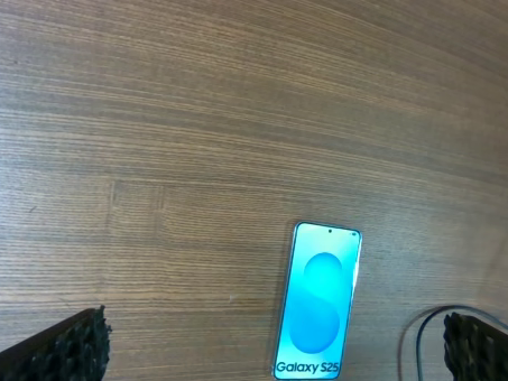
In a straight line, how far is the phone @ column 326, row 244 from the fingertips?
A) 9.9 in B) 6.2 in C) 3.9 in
A)
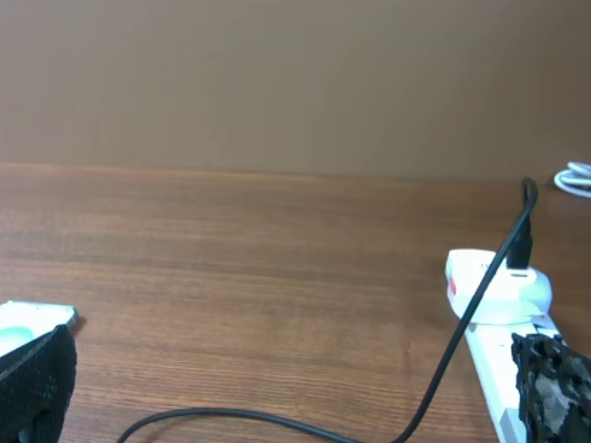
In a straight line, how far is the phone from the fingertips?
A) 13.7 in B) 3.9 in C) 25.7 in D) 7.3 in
A)
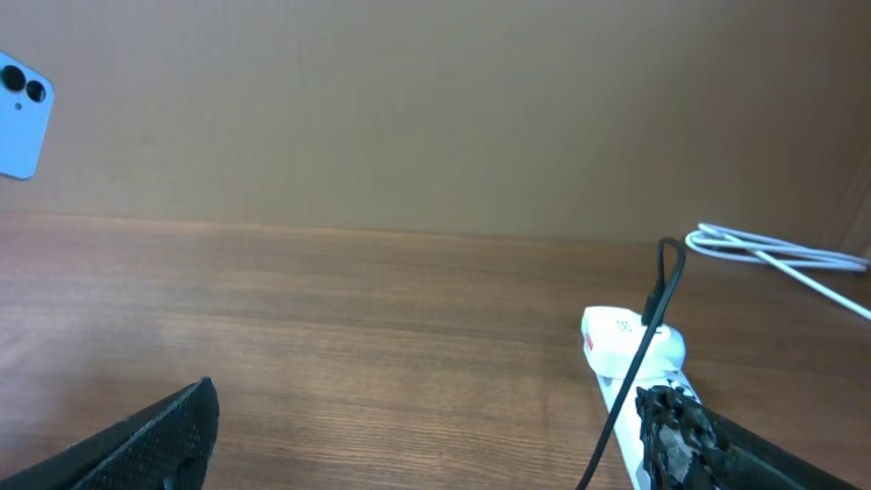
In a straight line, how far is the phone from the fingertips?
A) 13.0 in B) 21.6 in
A)
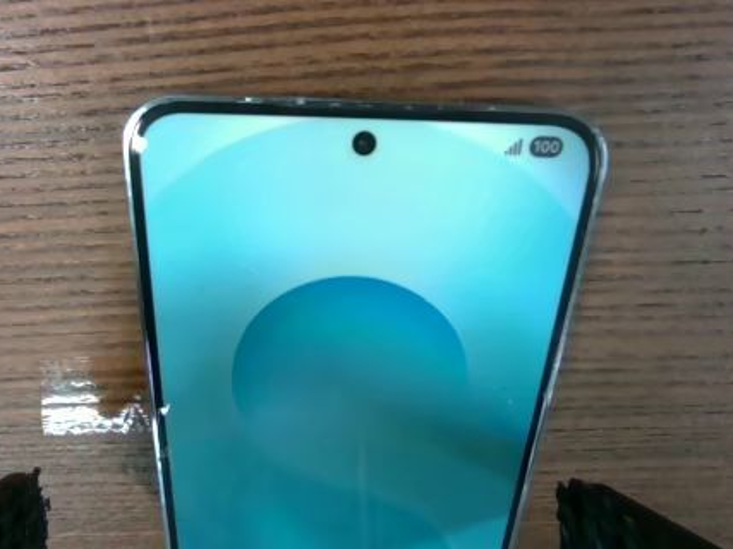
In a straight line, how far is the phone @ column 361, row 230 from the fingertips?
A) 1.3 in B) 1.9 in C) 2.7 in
B)
